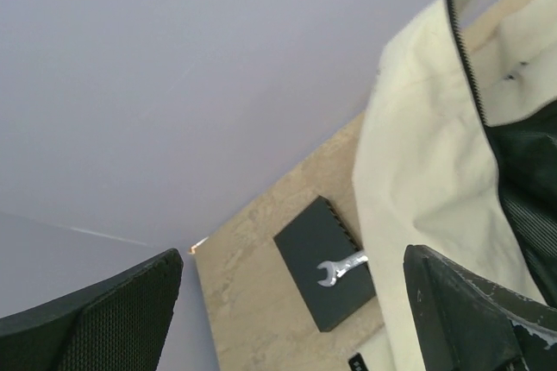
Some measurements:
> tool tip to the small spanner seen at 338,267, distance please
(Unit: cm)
34.5
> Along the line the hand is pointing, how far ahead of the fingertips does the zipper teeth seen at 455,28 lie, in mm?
242
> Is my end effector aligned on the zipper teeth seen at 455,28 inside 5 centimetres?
no
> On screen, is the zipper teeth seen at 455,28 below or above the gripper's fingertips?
above
